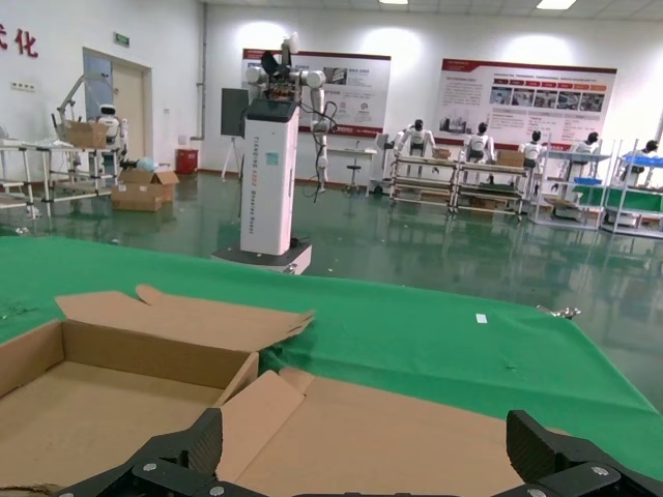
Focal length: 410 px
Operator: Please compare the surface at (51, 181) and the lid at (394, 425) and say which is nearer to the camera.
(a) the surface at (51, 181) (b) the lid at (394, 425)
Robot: b
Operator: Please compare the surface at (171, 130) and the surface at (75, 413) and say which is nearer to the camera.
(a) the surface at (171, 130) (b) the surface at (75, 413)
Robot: b
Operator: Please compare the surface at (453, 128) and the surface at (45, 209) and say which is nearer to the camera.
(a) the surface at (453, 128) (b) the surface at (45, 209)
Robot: b
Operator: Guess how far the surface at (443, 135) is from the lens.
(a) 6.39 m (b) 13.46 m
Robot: a
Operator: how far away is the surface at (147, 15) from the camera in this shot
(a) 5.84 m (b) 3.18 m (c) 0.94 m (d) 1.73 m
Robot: a
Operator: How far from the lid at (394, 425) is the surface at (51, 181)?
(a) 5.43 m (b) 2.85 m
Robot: a
